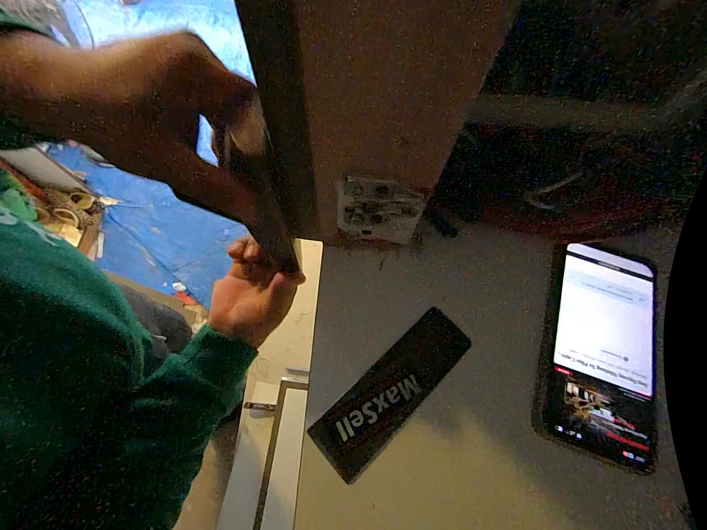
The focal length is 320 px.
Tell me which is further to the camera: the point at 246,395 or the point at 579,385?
the point at 246,395

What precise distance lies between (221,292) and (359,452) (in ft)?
0.771

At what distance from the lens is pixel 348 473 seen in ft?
0.680

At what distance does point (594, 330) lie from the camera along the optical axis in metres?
0.245

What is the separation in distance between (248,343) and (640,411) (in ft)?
1.121

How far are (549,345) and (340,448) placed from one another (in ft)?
0.573

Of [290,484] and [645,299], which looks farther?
[290,484]

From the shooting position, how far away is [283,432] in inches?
26.71

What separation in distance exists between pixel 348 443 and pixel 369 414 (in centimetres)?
2.3

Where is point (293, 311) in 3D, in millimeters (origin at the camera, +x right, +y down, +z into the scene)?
(-165, 128, 862)

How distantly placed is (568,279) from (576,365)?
0.069 meters

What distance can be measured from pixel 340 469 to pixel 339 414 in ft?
0.109

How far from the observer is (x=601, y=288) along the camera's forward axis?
0.259 meters

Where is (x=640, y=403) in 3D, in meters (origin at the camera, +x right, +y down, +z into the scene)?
(0.205, 0.099, 0.225)

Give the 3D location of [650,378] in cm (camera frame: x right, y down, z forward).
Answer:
(21.9, 8.3, 23.2)

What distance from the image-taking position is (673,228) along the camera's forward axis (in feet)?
0.841

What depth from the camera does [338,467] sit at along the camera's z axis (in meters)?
0.210

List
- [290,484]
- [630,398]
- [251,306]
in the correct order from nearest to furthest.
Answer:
1. [630,398]
2. [251,306]
3. [290,484]

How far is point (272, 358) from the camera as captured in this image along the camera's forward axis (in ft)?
2.688

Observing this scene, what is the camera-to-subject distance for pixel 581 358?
0.775 feet

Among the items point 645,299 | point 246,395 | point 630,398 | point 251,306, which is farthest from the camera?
point 246,395

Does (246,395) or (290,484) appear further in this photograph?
(246,395)

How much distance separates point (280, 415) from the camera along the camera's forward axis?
70.3 cm
